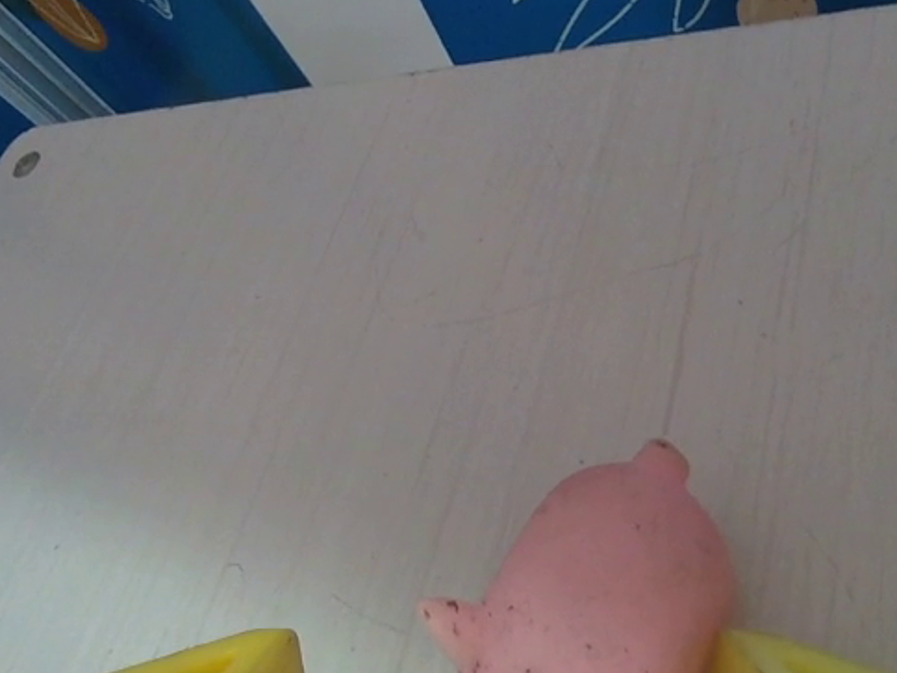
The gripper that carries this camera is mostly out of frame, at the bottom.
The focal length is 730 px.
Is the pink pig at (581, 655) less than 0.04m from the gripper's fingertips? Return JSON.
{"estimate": true}
